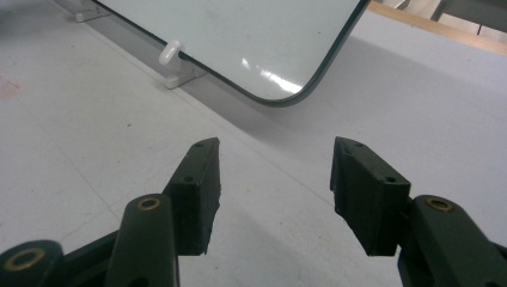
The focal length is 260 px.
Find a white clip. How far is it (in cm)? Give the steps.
Position in the image: (187, 72)
Edge pixels: (162, 52), (187, 81)
Apparent size = √((187 − 162)² + (81 − 52)²) = 38 px
True size ≈ 3.3 cm
Distance = focal length × true size ÷ apparent size = 260 × 3.3 ÷ 38 = 22.6 cm
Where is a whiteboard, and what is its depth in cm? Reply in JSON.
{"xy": [264, 43], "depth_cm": 18.0}
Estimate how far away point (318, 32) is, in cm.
16.7
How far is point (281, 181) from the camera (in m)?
0.173
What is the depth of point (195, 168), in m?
0.079
